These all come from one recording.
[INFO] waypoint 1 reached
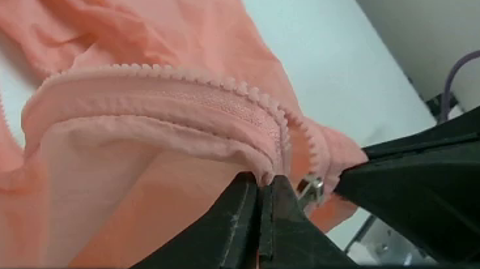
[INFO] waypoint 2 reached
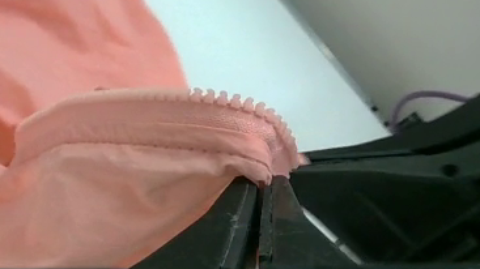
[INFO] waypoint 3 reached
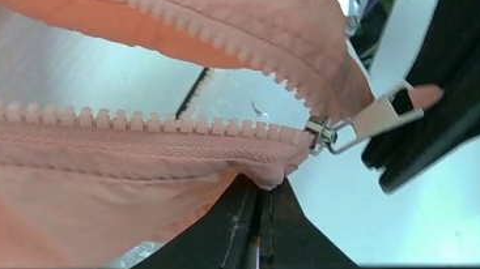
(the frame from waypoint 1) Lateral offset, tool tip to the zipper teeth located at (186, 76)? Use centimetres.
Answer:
1.9 cm to the left
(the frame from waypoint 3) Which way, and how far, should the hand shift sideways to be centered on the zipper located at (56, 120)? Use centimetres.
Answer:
4.5 cm to the left
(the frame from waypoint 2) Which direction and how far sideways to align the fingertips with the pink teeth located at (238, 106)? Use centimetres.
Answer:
0.5 cm to the left
